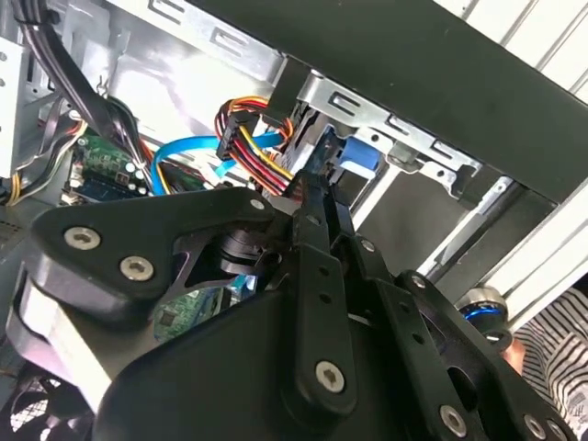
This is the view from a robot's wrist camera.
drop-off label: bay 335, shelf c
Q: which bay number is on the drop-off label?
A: bay 335
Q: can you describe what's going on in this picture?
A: a black robot gripper is reaching into what looks like an open computer case, with a metal frame, green circuit boards and bundles of coloured wires inside. a blue cable loops across the middle near a small light blue plastic piece. at the right edge you can see part of someone in a striped top.
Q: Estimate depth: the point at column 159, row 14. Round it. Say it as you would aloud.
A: Five inches.
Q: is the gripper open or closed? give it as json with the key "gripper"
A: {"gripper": "closed"}
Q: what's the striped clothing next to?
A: it's next to a round metallic thing with a blue ring, over at the right edge.
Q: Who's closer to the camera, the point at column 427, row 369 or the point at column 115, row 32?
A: The point at column 427, row 369.
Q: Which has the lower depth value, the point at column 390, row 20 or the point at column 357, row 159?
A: The point at column 390, row 20.
